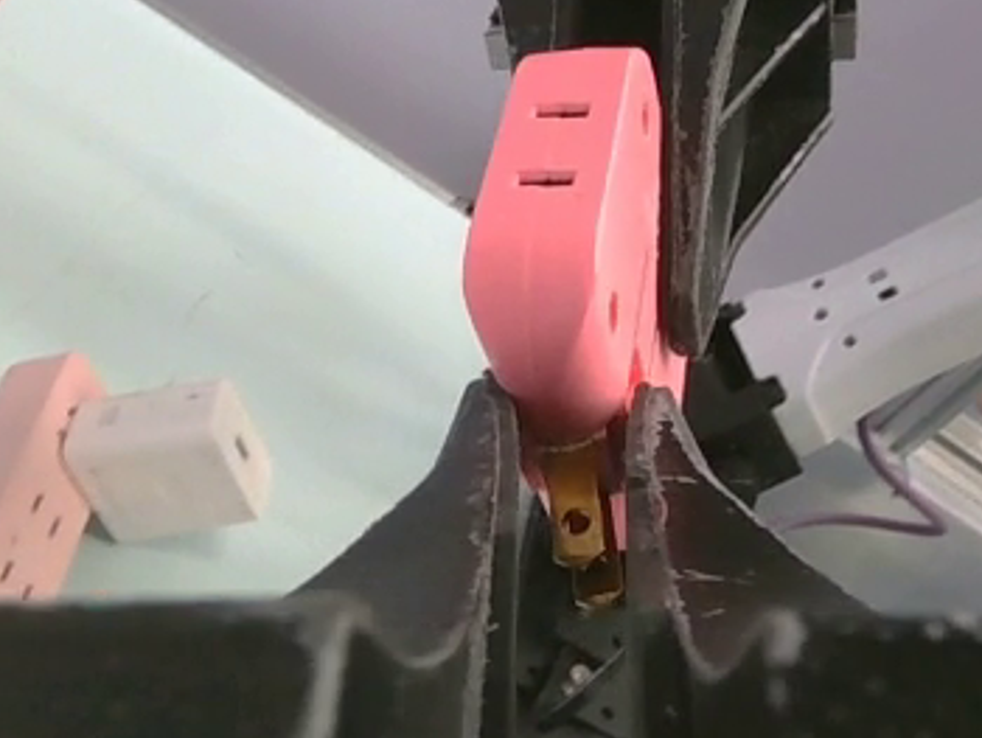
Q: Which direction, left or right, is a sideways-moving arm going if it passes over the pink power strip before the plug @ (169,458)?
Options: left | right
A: right
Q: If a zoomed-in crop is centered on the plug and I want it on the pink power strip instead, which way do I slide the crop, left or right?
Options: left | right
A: left
